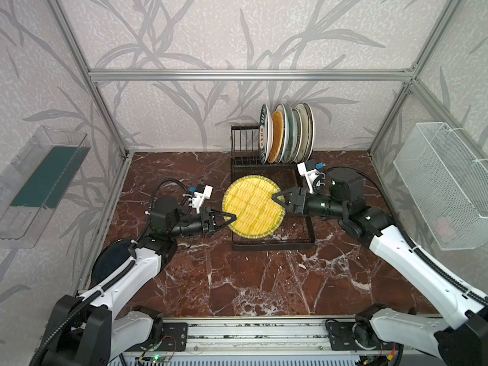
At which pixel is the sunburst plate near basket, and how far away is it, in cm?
(301, 106), 84.8 cm
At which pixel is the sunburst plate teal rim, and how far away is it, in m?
(308, 110), 0.812 m
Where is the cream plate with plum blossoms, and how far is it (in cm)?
(308, 124), 79.2 cm
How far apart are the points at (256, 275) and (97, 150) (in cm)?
80.2
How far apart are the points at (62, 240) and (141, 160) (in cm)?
47.5
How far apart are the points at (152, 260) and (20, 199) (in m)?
0.41
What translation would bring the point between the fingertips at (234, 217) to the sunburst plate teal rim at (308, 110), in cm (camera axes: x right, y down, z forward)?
23.1, -32.3, 6.9
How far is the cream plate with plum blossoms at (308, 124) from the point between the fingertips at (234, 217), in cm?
35.9
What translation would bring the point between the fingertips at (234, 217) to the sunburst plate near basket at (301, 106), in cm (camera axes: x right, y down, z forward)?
21.7, -34.3, 10.5
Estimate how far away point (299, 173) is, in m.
0.70
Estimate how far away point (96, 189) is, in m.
1.07
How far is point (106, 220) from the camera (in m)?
1.04
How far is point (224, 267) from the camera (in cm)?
89.9
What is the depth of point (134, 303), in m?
0.82
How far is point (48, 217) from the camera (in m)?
0.63
